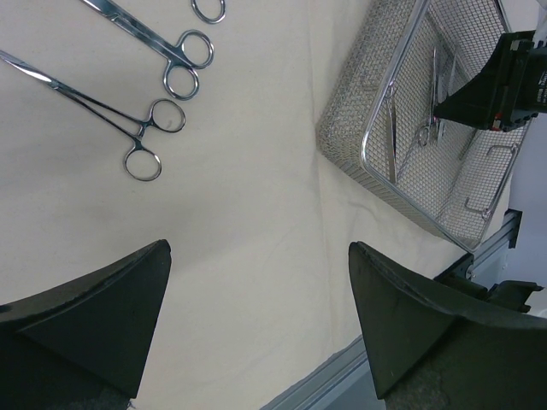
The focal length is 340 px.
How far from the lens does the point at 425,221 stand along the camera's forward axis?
1.389 ft

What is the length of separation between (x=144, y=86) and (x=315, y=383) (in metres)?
0.413

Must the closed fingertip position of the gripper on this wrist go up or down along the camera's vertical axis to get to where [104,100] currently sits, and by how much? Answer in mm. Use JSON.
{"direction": "up", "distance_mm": 90}

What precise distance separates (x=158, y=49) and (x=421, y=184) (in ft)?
1.295

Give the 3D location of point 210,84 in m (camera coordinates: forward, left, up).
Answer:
(0.265, 0.048, 0.098)

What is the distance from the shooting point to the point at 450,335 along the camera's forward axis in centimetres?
6.5

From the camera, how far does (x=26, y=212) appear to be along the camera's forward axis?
21.2cm

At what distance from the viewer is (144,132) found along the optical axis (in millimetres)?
242

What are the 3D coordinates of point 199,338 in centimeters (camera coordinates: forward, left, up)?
(31.6, 6.8, -12.2)

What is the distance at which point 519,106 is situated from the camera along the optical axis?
0.349m

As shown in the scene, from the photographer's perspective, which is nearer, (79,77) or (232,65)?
(79,77)

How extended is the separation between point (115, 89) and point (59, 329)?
197 mm

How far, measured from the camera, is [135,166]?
24.6 cm

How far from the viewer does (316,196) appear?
0.363 metres

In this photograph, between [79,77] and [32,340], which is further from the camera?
[79,77]

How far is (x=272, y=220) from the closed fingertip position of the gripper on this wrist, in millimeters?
185

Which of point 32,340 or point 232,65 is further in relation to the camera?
point 232,65

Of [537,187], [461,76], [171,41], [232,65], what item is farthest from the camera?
[537,187]

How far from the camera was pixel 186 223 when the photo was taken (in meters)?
0.281

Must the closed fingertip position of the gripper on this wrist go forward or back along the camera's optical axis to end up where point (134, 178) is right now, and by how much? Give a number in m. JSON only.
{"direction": "forward", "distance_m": 0.098}

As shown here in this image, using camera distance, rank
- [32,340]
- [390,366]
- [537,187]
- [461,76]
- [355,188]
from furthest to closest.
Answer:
[537,187] → [461,76] → [355,188] → [390,366] → [32,340]

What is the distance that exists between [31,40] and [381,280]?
0.230 metres

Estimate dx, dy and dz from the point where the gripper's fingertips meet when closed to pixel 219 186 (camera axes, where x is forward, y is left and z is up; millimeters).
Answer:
(141, 40, 36)

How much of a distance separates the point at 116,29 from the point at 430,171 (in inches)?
17.15

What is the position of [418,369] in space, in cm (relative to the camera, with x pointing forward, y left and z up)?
(8.0, -3.5, -3.9)

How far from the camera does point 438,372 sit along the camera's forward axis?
0.070 m
